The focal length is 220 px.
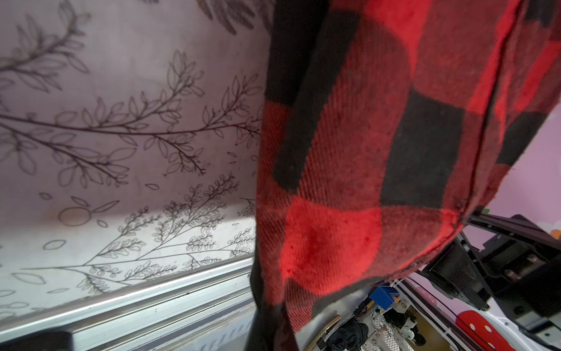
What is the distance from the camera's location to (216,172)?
0.105m

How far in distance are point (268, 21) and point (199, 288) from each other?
0.152m

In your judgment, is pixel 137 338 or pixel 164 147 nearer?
pixel 164 147

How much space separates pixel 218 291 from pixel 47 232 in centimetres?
11.7

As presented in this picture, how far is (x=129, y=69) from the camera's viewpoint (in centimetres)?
6.5

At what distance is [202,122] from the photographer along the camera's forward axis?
0.287 ft

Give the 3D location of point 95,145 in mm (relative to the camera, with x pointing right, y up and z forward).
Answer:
(-61, 9, 69)

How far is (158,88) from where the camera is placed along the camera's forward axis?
0.072m

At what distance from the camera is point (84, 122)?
6.5cm

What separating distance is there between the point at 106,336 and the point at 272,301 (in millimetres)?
110

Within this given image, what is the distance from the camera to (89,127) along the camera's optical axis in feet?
0.217

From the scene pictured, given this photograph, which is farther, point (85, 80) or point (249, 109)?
point (249, 109)

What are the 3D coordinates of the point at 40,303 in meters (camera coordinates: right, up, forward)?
(-0.100, -0.049, 0.084)

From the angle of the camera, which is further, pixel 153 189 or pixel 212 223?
pixel 212 223

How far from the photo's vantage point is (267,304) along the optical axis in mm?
82

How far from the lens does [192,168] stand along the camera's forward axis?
0.096 m

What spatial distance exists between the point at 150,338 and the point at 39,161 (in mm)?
137
